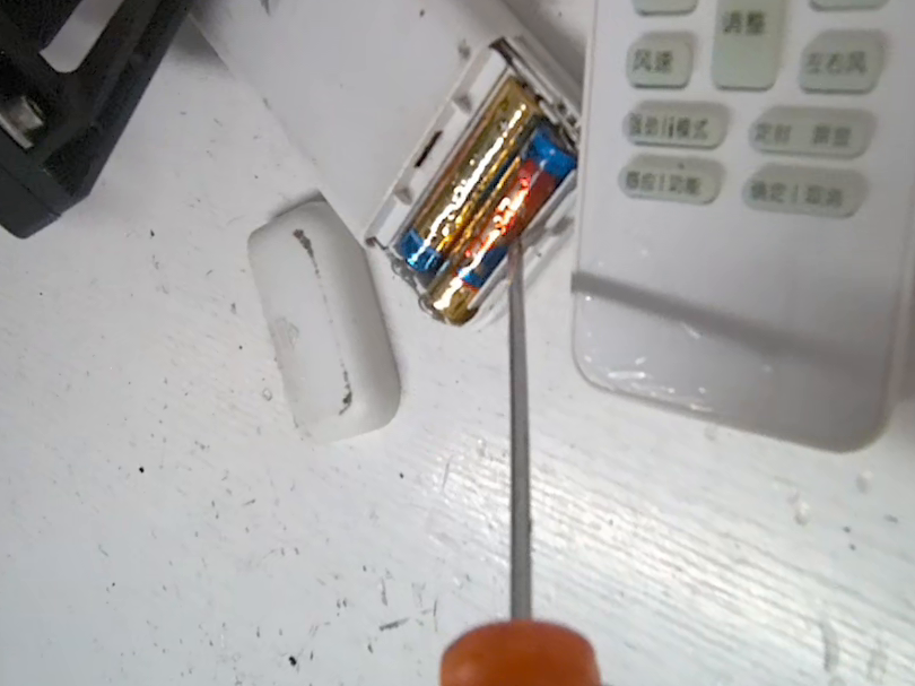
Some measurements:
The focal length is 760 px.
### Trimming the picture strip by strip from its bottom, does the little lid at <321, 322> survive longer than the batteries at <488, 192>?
no

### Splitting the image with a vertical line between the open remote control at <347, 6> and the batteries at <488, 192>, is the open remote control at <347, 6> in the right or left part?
left

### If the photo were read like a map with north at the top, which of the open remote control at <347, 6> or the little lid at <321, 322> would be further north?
the open remote control

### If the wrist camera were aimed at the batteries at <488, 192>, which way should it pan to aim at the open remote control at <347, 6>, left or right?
left

